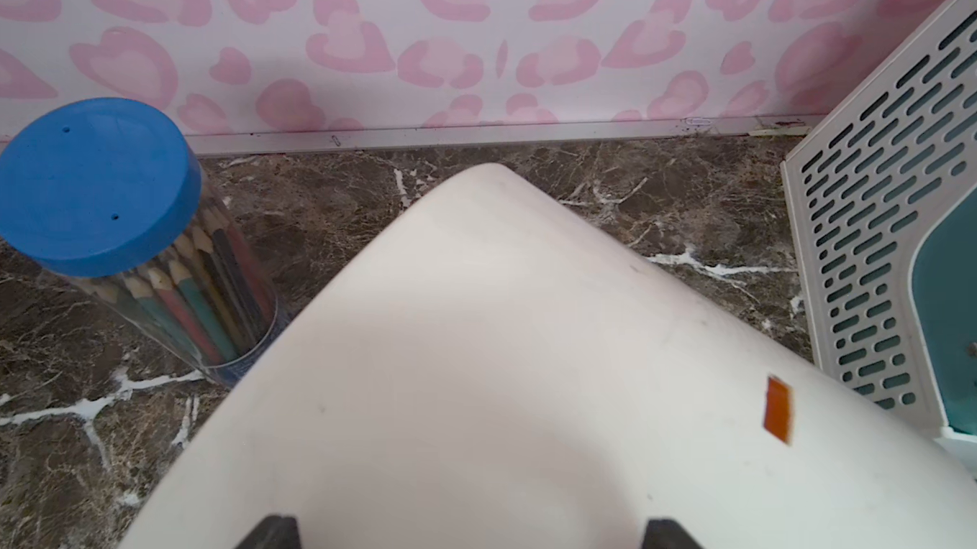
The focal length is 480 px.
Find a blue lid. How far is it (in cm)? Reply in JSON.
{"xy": [94, 186], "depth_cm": 17.2}
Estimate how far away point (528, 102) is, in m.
0.440
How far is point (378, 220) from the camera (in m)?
0.408
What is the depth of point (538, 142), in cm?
45.4
